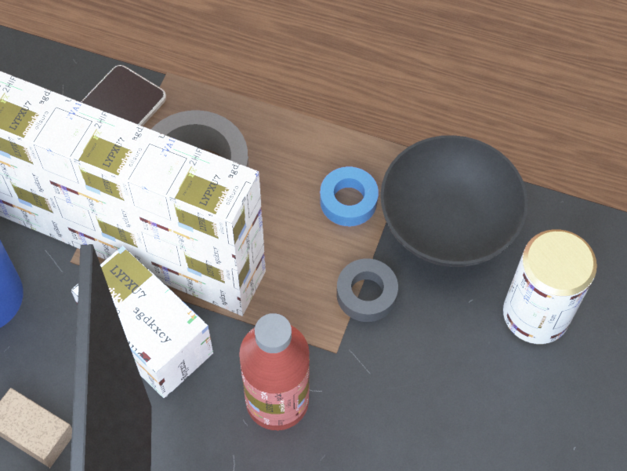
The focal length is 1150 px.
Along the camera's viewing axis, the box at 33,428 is 1.048 m out.
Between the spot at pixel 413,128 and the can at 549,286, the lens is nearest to the can at 549,286.
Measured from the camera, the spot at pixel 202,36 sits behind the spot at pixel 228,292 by 1.130 m.
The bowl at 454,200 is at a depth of 1.185 m.
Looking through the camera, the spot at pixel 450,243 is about 1.162 m away.
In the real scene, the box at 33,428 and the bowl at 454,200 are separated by 0.473 m, point to point.
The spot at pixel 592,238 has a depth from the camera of 1.173 m.
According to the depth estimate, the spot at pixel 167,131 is 1.169 m from the camera.
